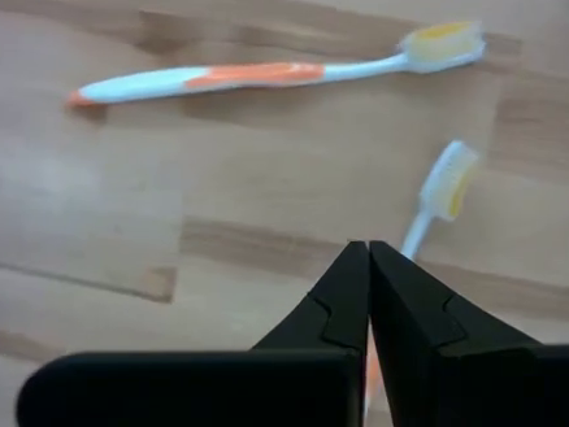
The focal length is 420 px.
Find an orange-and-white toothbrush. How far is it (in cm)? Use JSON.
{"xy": [444, 46], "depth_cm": 16.6}
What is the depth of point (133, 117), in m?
0.193
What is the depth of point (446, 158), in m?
0.178
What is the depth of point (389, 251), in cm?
9.9
